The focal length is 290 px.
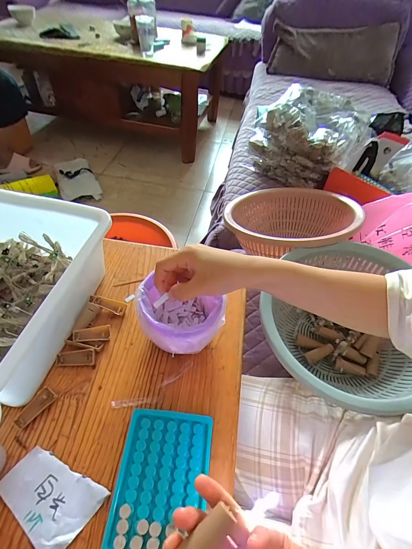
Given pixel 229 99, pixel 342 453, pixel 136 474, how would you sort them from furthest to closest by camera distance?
pixel 229 99
pixel 342 453
pixel 136 474

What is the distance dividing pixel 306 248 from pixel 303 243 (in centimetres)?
1.1

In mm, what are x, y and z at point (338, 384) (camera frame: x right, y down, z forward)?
(220, 182, 485)

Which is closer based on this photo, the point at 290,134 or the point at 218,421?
the point at 218,421

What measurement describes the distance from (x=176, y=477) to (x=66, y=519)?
114mm

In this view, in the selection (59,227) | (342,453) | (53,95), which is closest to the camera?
(342,453)

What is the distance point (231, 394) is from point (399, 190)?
72.8cm

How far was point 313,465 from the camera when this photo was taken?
14.18 inches

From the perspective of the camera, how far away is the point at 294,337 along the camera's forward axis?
0.540m

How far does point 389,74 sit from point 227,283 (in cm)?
157.7

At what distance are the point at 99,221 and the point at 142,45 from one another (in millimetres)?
1381

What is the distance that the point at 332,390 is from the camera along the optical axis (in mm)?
386

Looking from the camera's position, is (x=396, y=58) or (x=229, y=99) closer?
(x=396, y=58)

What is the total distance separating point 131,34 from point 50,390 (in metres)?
1.742

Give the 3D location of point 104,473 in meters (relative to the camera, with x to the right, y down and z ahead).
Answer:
(-0.113, 0.221, 0.326)

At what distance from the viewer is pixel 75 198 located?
1.396 m

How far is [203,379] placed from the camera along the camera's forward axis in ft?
1.316

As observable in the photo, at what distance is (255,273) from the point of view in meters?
0.323

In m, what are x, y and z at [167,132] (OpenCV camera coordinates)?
(-0.205, -0.767, 1.579)

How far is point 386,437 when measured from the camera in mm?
339

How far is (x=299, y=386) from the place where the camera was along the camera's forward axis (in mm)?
449

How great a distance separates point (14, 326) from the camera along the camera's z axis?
40.2 cm
